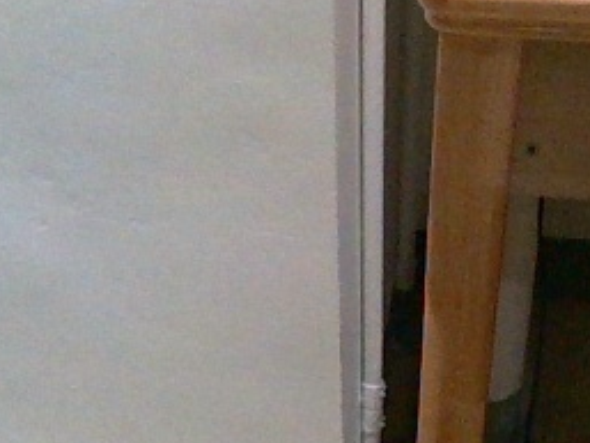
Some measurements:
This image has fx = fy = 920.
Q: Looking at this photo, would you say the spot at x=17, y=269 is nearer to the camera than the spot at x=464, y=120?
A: no
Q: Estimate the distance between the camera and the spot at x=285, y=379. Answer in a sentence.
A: The z-distance from the camera to the spot at x=285, y=379 is 87.4 cm.
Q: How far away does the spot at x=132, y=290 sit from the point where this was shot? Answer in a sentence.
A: Looking through the camera, the spot at x=132, y=290 is about 85.4 cm away.
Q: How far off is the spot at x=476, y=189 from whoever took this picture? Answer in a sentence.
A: The estimated depth of the spot at x=476, y=189 from the camera is 43.7 cm.
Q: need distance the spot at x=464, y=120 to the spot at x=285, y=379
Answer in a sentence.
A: The estimated distance from the spot at x=285, y=379 to the spot at x=464, y=120 is 49.9 cm.
